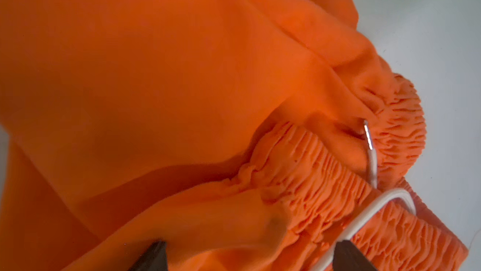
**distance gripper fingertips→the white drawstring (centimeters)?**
10.1

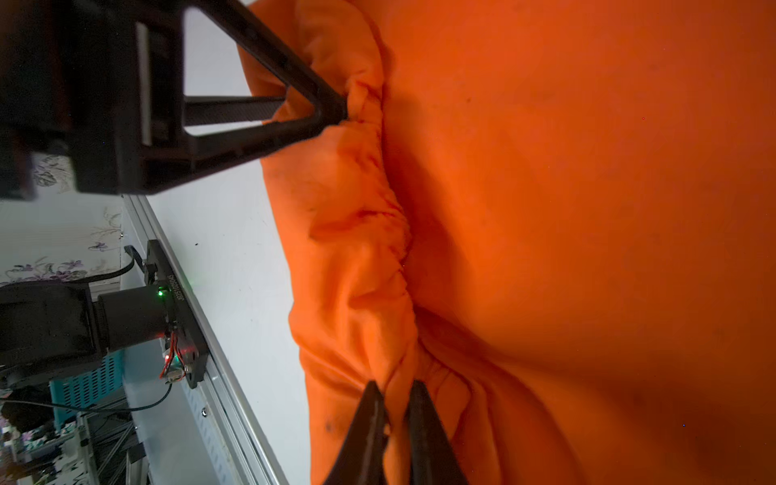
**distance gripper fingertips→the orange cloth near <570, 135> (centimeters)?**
9.9

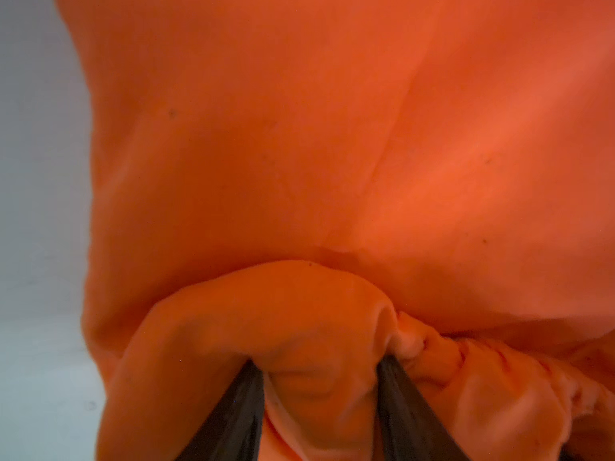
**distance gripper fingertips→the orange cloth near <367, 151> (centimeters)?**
7.2

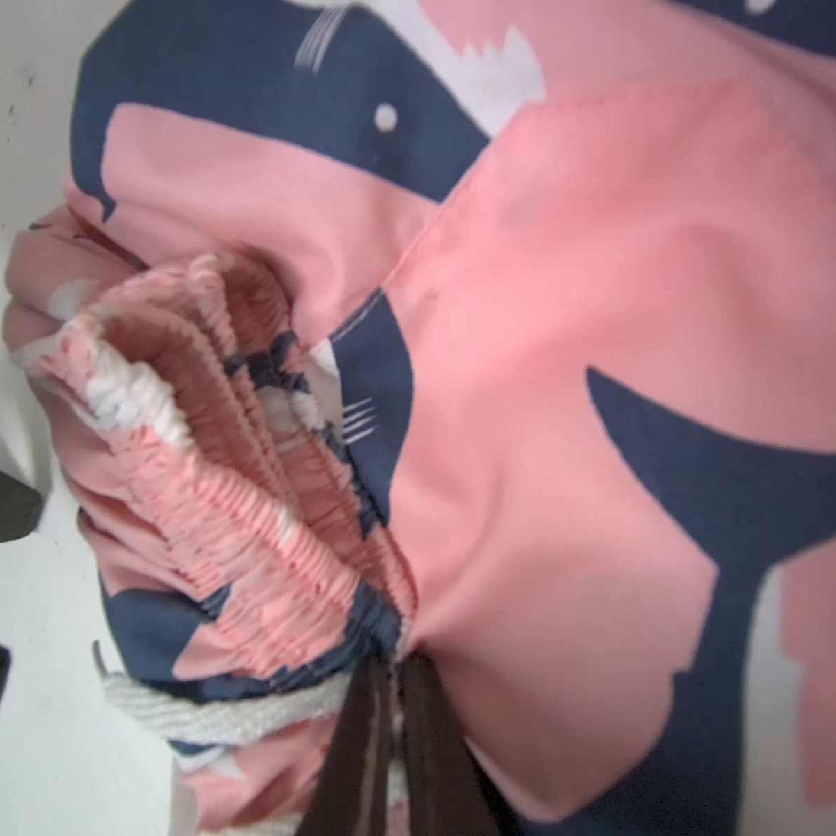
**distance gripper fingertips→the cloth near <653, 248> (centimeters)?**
8.8

